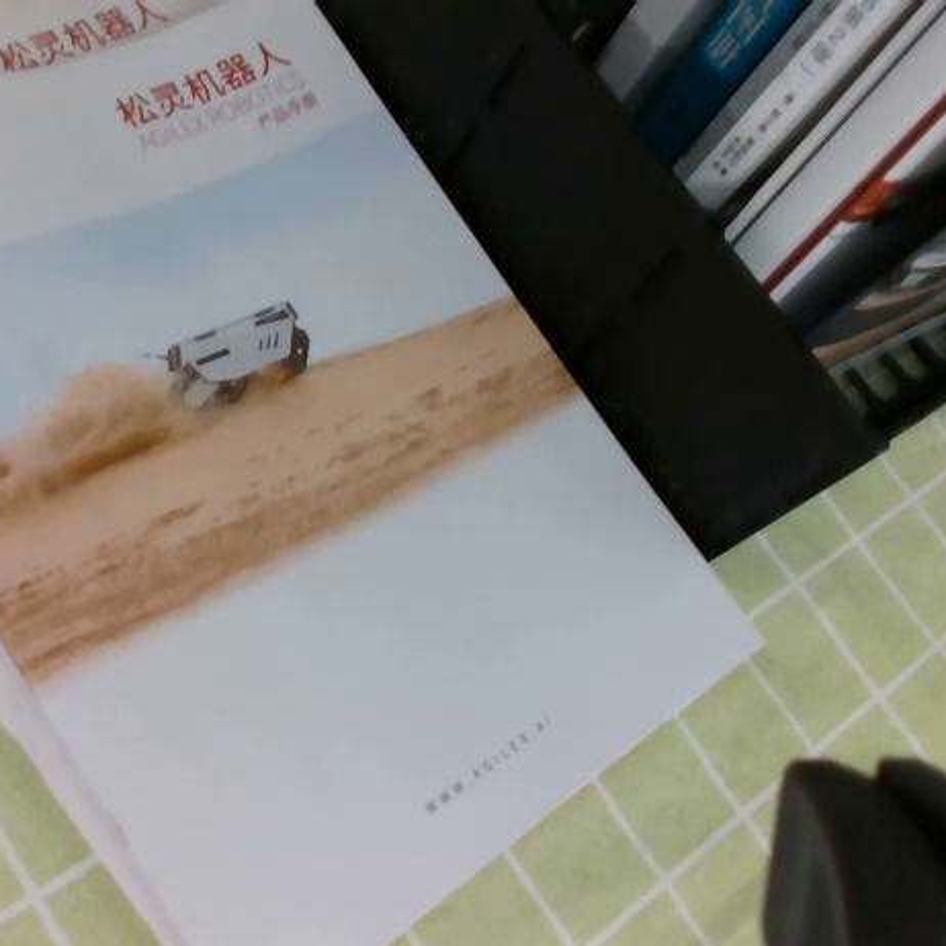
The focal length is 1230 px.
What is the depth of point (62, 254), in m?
0.384
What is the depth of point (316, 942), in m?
0.331
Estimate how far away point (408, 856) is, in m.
0.350
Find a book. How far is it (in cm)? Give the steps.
Position in the image: (250, 459)
Opposite edges: (30, 72), (506, 846)
Size in the image = √((506 − 30)² + (846 − 72)²) = 909 px
Real size ≈ 28.8 cm
Depth = focal length × real size ÷ size in the image = 1230 × 28.8 ÷ 909 = 39.0 cm
